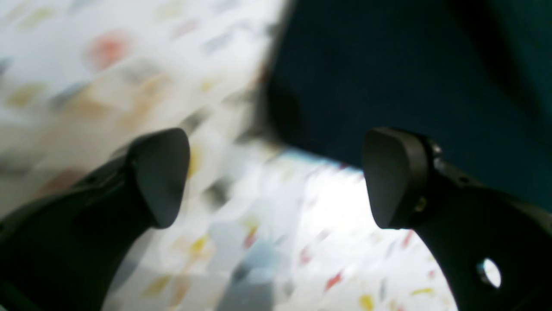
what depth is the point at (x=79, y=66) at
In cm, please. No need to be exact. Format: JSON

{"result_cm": 10}

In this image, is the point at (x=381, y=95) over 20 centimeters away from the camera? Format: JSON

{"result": false}

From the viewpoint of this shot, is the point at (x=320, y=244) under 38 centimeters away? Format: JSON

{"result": true}

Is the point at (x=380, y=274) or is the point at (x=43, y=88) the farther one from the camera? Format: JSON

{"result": "point at (x=380, y=274)"}

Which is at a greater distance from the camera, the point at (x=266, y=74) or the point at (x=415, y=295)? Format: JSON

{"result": "point at (x=415, y=295)"}

